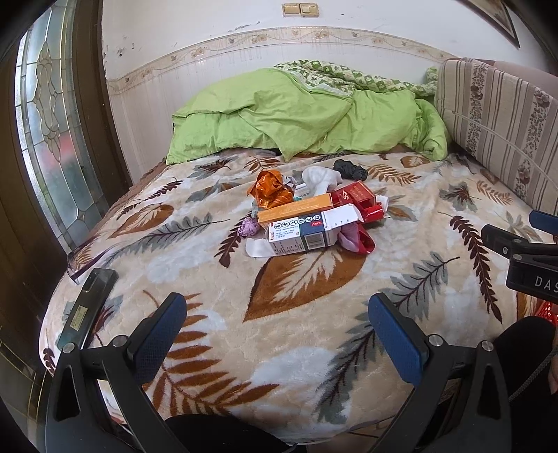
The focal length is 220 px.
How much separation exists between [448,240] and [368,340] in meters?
0.220

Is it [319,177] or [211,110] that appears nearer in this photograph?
[319,177]

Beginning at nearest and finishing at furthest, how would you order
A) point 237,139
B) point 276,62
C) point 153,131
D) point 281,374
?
point 281,374, point 237,139, point 276,62, point 153,131

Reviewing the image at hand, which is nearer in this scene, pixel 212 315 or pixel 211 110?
pixel 212 315

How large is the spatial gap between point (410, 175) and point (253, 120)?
1.609ft

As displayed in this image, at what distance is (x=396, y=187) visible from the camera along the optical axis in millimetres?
417

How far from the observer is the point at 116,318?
198mm

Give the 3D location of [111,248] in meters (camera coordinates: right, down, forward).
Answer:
(-0.320, 0.033, 0.319)

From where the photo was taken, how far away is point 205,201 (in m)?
0.410

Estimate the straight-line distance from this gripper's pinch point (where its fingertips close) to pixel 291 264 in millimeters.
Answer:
132

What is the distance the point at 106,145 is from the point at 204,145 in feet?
2.013

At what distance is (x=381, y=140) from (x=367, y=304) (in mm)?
628

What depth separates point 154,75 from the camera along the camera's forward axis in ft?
2.384

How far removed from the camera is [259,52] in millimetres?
727

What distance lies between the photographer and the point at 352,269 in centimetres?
24.1

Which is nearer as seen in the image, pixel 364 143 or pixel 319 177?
pixel 319 177

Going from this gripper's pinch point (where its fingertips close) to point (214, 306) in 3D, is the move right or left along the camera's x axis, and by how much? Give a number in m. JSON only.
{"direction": "left", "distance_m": 0.068}

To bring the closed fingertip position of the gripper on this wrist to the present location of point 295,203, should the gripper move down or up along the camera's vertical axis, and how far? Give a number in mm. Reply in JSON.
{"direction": "up", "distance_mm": 72}

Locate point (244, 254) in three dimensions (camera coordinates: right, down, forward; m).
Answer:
(-0.044, 0.030, 0.285)

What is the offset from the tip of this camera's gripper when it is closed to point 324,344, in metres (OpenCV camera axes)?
(0.042, 0.067, 0.041)

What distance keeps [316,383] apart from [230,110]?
714 mm

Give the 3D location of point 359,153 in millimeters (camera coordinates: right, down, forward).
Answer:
(273, -265, 649)

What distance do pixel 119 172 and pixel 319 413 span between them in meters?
1.213

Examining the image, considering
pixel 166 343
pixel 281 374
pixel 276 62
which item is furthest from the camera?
pixel 276 62

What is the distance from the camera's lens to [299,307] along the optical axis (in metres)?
0.206

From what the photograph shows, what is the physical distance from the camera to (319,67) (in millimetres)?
705

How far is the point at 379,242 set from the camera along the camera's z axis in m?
0.279
